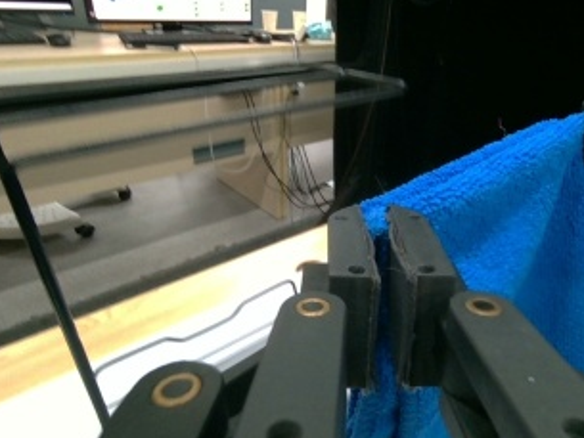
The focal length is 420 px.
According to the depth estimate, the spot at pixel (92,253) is 1.61 meters from the camera.
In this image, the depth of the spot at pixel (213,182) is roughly 2.17 meters.
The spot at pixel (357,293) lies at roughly 0.08 meters from the camera.
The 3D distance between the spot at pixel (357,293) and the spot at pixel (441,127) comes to 1.53 meters.
